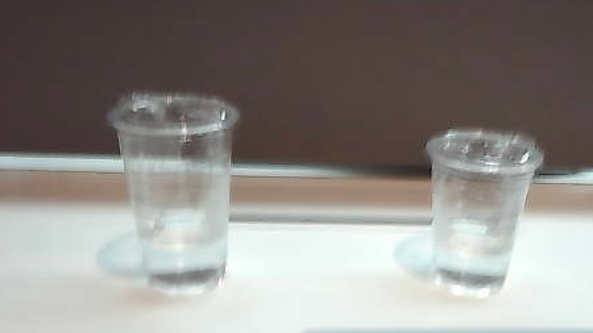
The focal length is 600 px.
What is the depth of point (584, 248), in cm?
60.5
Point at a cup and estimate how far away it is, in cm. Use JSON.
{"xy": [174, 136], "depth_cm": 42.9}
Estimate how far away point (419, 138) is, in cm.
73.6
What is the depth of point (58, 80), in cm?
68.0
